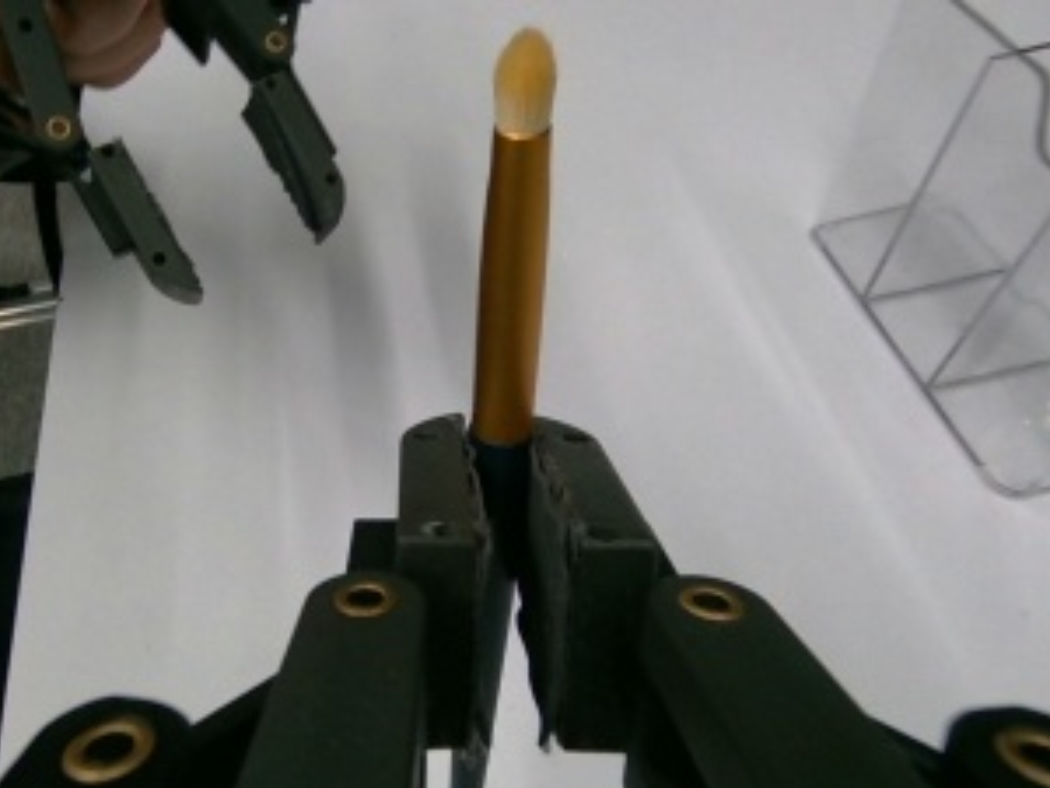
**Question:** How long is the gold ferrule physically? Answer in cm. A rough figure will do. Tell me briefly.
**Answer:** Best guess, 4 cm.

